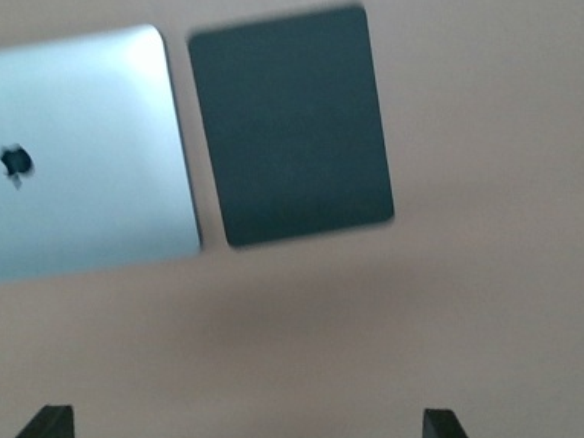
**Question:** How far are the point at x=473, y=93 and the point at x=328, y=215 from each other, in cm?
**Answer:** ~17.6 cm

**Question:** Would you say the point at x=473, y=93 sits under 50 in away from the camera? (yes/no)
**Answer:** Yes

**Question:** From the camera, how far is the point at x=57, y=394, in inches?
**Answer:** ~24.2 in

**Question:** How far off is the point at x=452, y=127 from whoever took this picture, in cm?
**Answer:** ~55.2 cm

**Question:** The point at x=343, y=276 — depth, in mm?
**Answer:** ~587 mm

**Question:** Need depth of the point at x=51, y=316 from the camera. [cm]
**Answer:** ~59.3 cm

